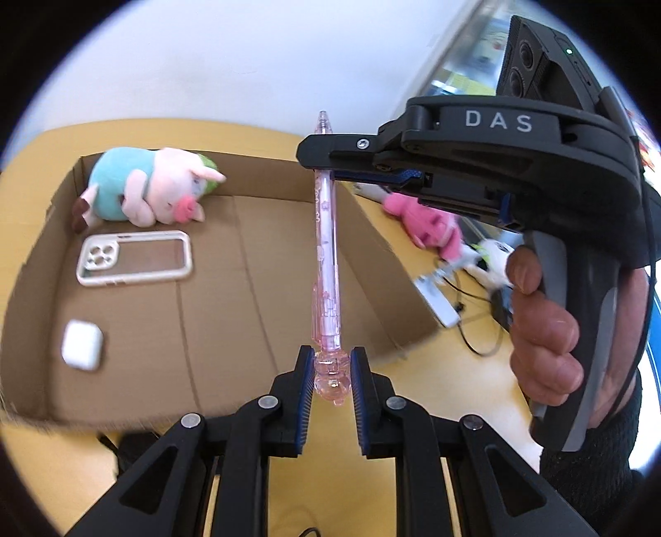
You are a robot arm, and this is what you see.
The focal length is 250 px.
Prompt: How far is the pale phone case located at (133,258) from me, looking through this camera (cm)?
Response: 22.8 cm

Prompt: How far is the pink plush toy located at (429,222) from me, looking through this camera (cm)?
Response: 52.1 cm

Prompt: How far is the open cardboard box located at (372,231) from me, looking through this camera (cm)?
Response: 36.1 cm

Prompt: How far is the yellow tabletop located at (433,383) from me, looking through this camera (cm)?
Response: 31.9 cm

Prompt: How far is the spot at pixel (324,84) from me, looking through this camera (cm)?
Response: 63.9 cm

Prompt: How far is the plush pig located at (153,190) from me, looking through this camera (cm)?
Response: 22.2 cm

